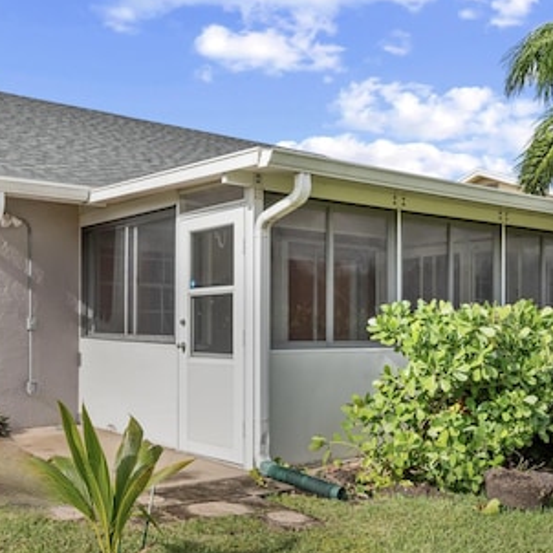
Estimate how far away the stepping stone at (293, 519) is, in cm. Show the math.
Endpoints: (265, 515), (315, 521)
Real span: about 33.7 cm
Apparent span = sqrt((315 - 265)^2 + (521 - 515)^2) = 50 px
Focal length: about 730 px
Depth = focal length * real span / apparent span = 730 * 33.7 / 50 = 492.0 cm
